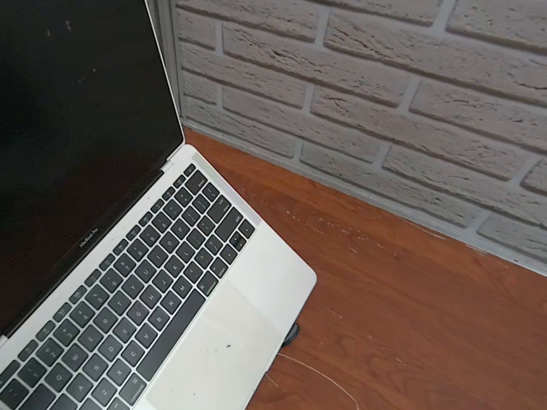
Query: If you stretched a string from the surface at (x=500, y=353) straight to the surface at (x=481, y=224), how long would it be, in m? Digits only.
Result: 0.187
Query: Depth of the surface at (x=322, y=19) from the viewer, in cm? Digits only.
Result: 49.0
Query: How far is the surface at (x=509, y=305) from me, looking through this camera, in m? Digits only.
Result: 0.483
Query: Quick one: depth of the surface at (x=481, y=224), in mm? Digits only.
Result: 576
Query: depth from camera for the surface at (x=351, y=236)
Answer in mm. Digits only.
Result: 513
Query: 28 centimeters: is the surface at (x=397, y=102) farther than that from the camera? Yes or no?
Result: yes
